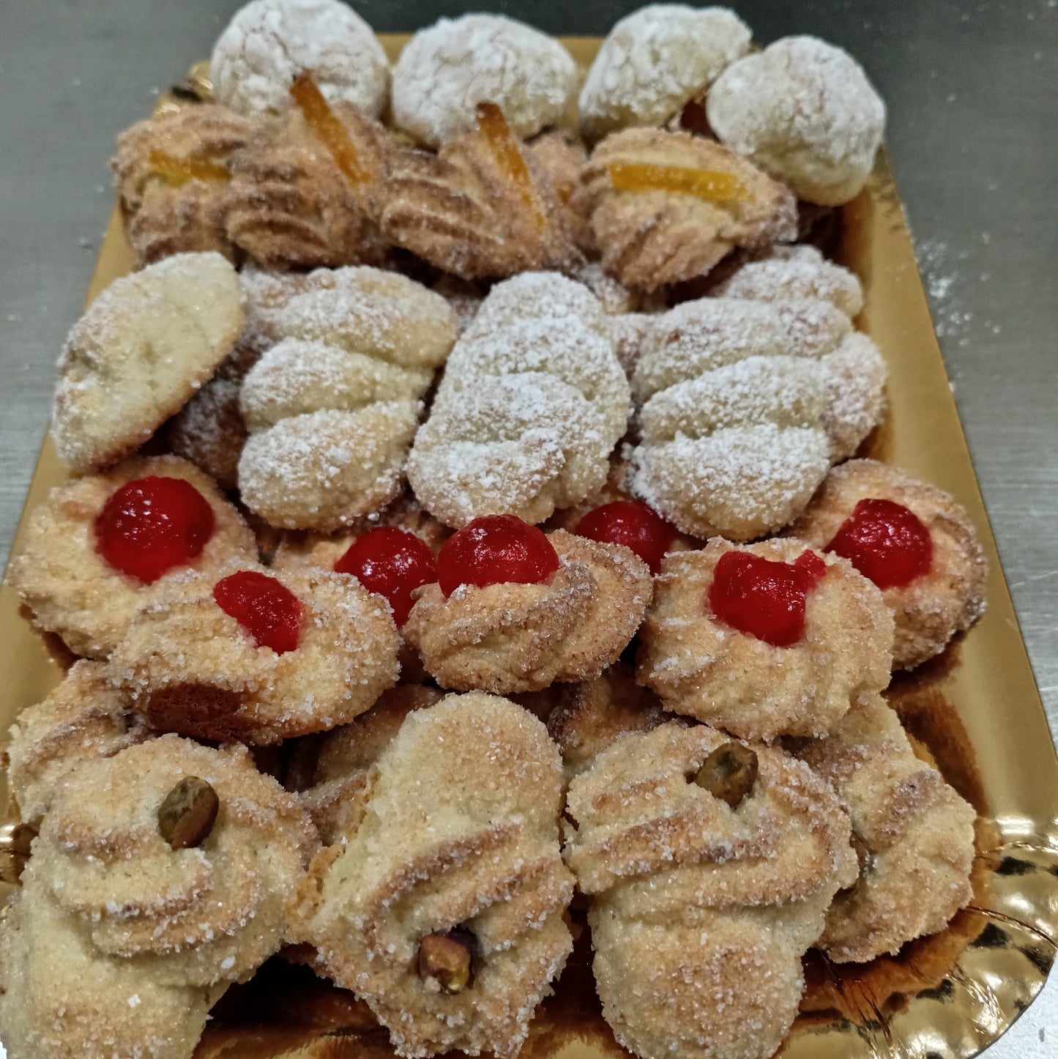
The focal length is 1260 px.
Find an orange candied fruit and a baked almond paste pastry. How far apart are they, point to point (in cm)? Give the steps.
Orange candied fruit: at (676, 180), depth ≈ 27.8 cm
Baked almond paste pastry: at (255, 655), depth ≈ 20.9 cm
Difference across the image ≈ 12.5 cm
Depth difference = 27.8 - 20.9 = 6.9 cm
Distance = √(difference across the image² + depth difference²) = √(12.5² + 6.9²) = 14.3 cm
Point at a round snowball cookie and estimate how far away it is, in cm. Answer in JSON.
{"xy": [479, 76], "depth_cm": 29.7}
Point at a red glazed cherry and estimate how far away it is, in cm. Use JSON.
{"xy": [496, 554], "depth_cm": 21.7}
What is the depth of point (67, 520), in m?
0.241
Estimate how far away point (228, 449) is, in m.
0.262
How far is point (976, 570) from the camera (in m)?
0.242
